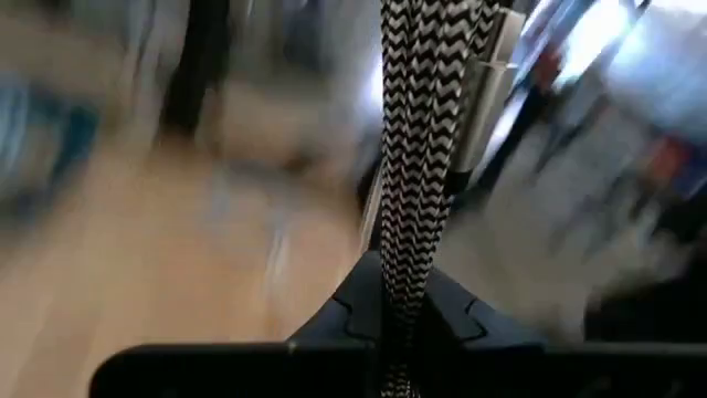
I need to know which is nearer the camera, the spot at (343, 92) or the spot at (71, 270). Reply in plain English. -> The spot at (71, 270) is nearer the lens.
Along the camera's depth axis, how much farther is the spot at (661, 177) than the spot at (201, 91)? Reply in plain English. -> Estimated 77.0 in.
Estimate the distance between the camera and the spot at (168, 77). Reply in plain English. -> Close to 22.6 in.
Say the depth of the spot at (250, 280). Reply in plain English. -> It's 21.4 in away.
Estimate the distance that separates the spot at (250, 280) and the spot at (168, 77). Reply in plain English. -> I get 13.8 in.
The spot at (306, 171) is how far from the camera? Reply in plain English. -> Estimated at 31.6 in.
